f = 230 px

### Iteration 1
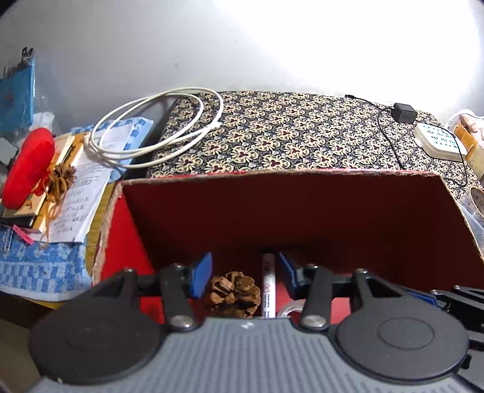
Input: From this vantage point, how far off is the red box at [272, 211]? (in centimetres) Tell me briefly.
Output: Somewhere near 19.0 cm.
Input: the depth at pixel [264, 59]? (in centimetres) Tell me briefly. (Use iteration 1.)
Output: Roughly 44.3 cm.

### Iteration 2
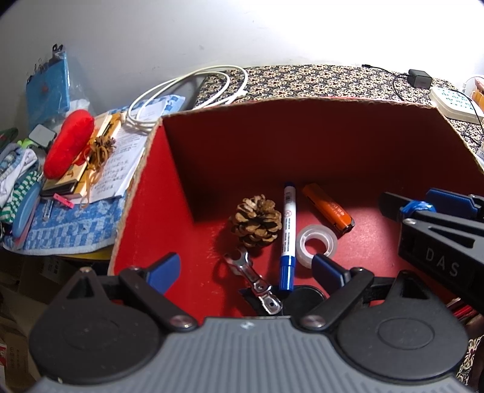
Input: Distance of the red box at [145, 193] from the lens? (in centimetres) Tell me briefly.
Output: Around 15.6 cm.
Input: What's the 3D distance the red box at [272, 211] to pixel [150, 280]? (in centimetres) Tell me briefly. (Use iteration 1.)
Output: The distance is about 12.0 cm.
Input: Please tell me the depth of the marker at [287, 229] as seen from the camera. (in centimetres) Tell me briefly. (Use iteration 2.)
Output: Approximately 23.2 cm.
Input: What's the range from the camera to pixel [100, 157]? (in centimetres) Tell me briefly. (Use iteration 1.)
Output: Around 36.2 cm.
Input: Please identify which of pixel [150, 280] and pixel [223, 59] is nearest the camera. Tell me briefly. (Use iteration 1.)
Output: Going with pixel [150, 280].
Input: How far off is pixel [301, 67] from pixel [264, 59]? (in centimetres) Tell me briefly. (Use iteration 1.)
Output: Roughly 9.3 cm.
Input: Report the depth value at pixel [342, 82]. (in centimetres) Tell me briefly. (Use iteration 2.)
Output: It's about 43.5 cm away.
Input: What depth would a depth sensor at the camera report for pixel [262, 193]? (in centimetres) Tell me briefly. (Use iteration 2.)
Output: Maybe 27.6 cm.
